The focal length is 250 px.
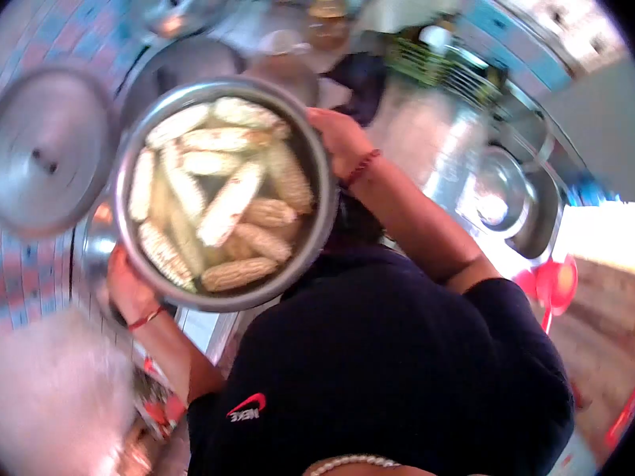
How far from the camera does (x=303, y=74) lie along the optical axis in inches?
20.32

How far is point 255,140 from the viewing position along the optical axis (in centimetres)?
35.4

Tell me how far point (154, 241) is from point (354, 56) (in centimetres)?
67.6

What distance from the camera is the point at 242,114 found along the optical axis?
344mm

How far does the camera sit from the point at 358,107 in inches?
21.91

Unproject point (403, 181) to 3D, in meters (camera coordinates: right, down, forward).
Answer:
(0.107, -0.070, 0.285)

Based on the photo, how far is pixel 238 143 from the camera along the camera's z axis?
34.9 centimetres

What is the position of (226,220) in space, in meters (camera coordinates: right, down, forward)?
(-0.133, -0.025, 0.342)

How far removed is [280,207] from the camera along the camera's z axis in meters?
0.35

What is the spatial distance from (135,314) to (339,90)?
0.65 meters

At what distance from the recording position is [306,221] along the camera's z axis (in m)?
0.39

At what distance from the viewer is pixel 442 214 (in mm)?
292

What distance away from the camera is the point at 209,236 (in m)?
0.34

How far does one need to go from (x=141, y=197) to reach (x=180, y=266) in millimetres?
140

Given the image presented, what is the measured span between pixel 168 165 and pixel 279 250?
0.771ft

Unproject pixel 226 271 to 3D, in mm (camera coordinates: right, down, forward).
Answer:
(-140, 52, 359)
